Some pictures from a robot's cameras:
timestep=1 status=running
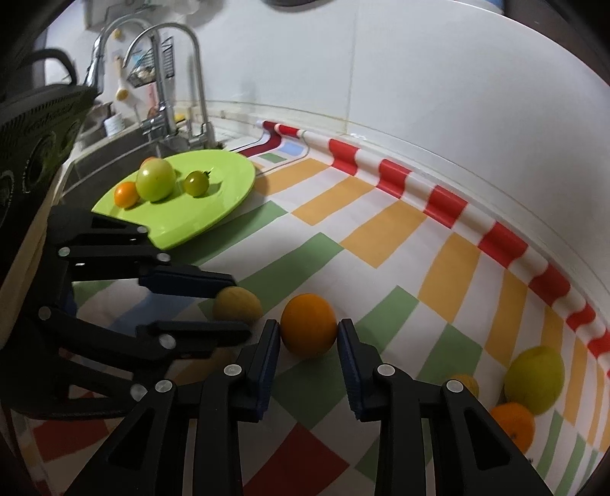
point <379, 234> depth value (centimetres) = 20
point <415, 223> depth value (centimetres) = 22
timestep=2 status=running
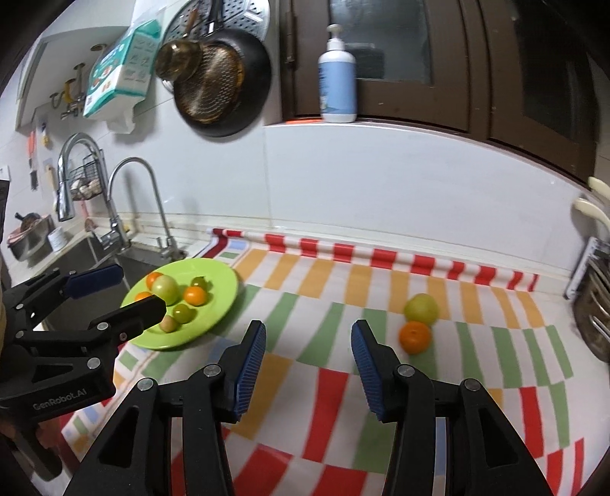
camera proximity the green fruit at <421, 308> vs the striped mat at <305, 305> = green fruit
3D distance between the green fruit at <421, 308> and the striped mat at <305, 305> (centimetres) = 16
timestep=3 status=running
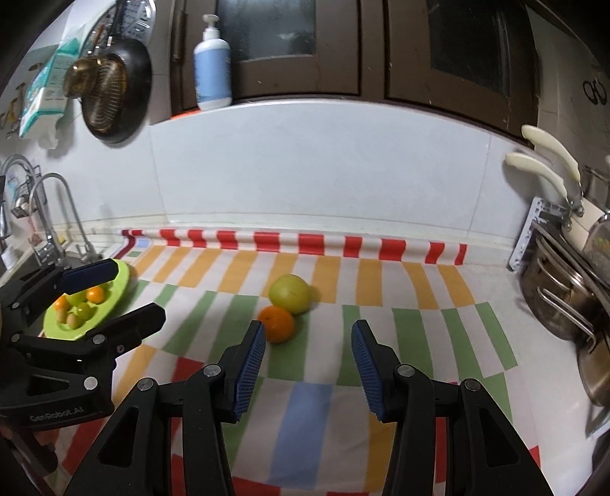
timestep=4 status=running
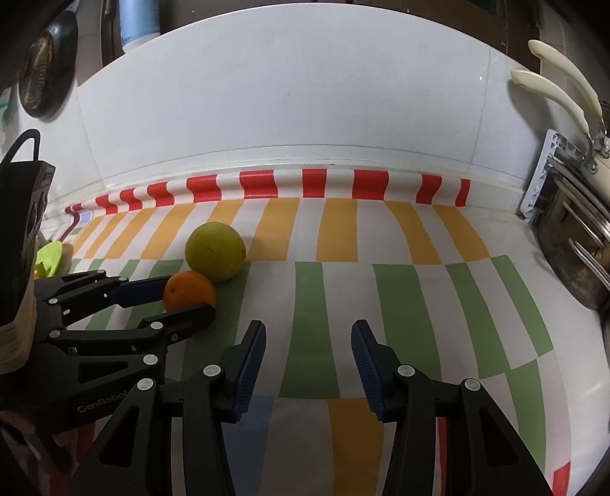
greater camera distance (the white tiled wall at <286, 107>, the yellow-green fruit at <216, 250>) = white tiled wall
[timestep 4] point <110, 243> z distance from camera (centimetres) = 24
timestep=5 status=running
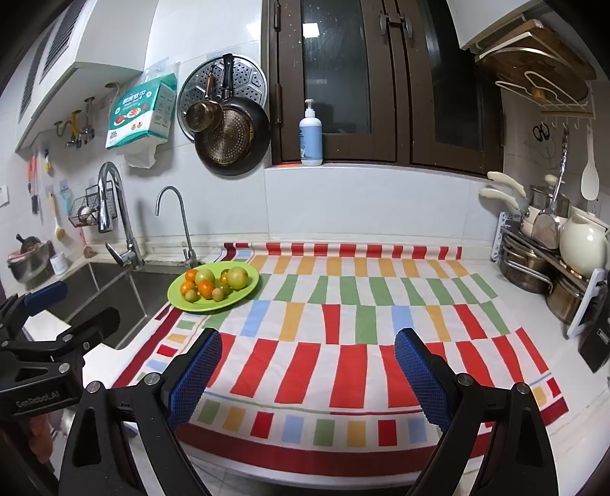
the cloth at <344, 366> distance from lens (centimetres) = 31
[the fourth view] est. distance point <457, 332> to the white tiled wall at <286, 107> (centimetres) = 28
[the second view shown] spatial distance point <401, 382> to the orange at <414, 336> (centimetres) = 21
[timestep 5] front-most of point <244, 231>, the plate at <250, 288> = plate at <250, 288>
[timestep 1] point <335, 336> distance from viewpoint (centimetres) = 11
